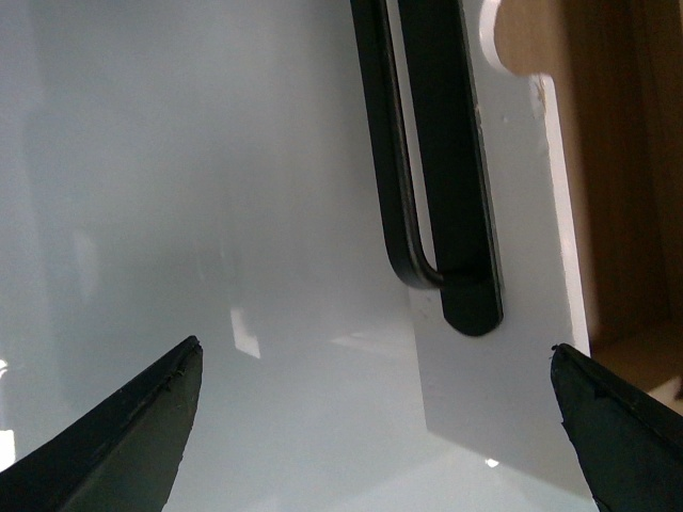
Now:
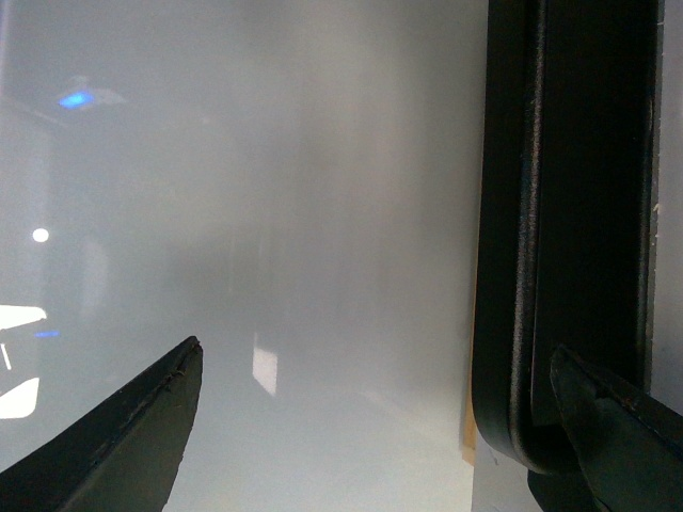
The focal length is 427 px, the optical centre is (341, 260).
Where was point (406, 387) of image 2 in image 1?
[369, 329]
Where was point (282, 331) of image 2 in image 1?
[254, 303]
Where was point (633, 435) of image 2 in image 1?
on the gripper
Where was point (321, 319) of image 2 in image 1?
[285, 287]
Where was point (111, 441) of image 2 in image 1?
on the gripper
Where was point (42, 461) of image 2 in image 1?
on the gripper
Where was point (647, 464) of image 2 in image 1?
on the gripper
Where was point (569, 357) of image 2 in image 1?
on the gripper
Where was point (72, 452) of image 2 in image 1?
on the gripper
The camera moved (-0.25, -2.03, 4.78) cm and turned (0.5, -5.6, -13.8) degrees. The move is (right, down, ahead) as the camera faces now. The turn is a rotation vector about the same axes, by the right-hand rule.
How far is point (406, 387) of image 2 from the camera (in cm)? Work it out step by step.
In image 1: (369, 329)
Lens distortion: small
With the camera's turn undone = (369, 329) rotated by (-0.5, 5.6, 13.8) degrees = (393, 343)
Parallax in y = 343 - 387 = -44 px
Pixels from centre = 343 - 260 = 83 px
Depth = (focal length * move down - pixels from centre * move ahead) / parallax = (427 * (-2.03) - 83 * 4.78) / (-44) = (-866.81 - 396.74) / (-44) = -1263.55 / (-44) = 28.7 cm
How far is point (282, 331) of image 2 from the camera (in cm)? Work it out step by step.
In image 1: (254, 303)
Lens distortion: small
With the camera's turn undone = (254, 303) rotated by (-0.5, 5.6, 13.8) degrees = (288, 289)
Parallax in y = 289 - 331 = -42 px
Pixels from centre = 289 - 260 = 29 px
Depth = (focal length * move down - pixels from centre * move ahead) / parallax = (427 * (-2.03) - 29 * 4.78) / (-42) = (-866.81 - 138.62) / (-42) = -1005.43 / (-42) = 23.9 cm
